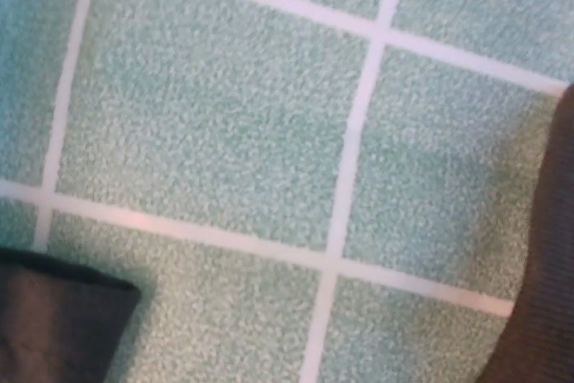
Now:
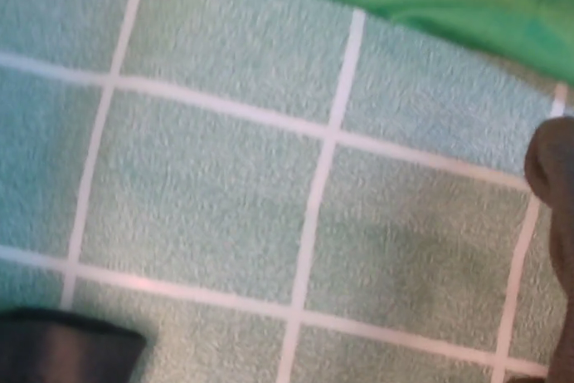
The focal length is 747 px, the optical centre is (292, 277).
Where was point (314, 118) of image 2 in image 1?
[359, 10]
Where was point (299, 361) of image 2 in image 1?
[335, 323]
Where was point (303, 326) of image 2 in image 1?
[340, 279]
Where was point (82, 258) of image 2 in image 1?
[60, 186]
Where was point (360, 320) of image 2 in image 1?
[411, 272]
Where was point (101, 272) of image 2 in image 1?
[85, 204]
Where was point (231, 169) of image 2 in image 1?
[251, 78]
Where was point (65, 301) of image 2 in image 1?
[39, 241]
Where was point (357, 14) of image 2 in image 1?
out of view
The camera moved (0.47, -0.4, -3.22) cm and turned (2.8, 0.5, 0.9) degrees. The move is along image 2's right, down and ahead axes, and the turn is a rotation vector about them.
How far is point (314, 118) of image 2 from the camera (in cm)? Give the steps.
Same point in image 1: (359, 10)
Lens distortion: small
Corrected for the turn = (359, 10) rotated by (-2.8, -0.5, -0.9) degrees = (348, 50)
Parallax in y = 50 - 118 = -68 px
Pixels from centre = 50 - 277 = -227 px
Depth = (focal length * move down - pixels from centre * move ahead) / parallax = (747 * (-0.4) - (-227) * (-3.22)) / (-68) = (-298.8 - 730.94) / (-68) = -1029.74 / (-68) = 15.1 cm
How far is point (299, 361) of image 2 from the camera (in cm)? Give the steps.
Same point in image 1: (335, 323)
Lens distortion: small
Corrected for the turn = (335, 323) rotated by (-2.8, -0.5, -0.9) degrees = (330, 359)
Parallax in x = 330 - 299 = 31 px
Pixels from centre = 330 - 292 = 38 px
Depth = (focal length * move right - pixels from centre * move ahead) / parallax = (747 * 0.47 - 38 * (-3.22)) / 31 = (351.09 - (-122.36)) / 31 = 473.45 / 31 = 15.3 cm
